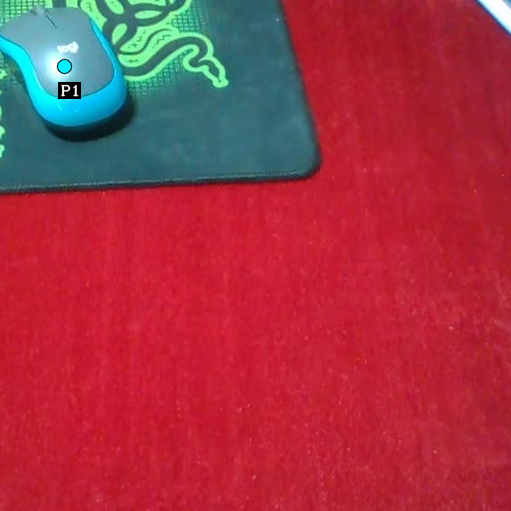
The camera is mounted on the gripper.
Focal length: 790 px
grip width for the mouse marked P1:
2.1 inches
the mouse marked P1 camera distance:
16.9 inches
